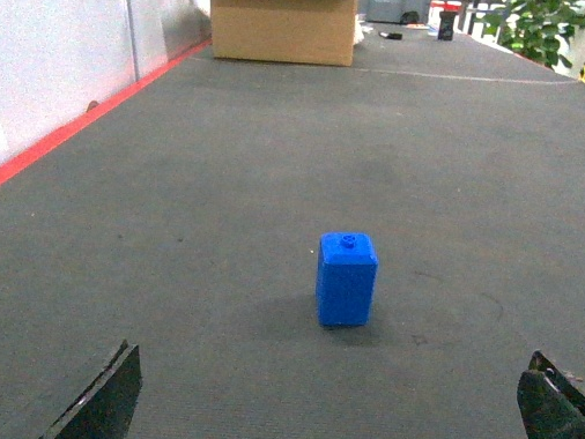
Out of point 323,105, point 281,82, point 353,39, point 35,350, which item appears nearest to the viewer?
point 35,350

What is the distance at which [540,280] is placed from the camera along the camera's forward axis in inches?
19.52

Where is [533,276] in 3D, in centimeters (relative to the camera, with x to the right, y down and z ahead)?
(26.3, 6.3, 50.2)

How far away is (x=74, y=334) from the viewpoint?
1.313 ft

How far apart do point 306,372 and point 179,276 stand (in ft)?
0.59

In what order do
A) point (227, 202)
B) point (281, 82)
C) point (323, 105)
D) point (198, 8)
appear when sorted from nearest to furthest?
point (227, 202) → point (323, 105) → point (281, 82) → point (198, 8)

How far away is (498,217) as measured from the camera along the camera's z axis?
624 millimetres

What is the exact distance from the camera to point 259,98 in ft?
3.72

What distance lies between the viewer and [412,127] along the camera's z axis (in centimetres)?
97.9

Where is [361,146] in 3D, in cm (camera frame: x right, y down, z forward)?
(12.5, -13.4, 85.9)

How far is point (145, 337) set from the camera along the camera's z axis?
0.40 metres

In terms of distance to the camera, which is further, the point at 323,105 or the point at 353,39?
the point at 353,39

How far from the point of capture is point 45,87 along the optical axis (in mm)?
852

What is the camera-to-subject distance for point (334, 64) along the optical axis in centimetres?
154.2

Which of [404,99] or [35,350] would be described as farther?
[404,99]

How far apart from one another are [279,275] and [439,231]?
0.23 m

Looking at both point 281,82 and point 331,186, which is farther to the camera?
point 281,82

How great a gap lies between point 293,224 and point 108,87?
74.2 cm

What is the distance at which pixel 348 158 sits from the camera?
0.80 metres

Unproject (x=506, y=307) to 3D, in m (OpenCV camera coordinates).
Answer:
(0.211, 0.087, 0.452)

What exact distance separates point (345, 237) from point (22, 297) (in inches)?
12.21

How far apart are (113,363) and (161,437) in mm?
266

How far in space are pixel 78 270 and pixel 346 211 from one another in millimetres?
330
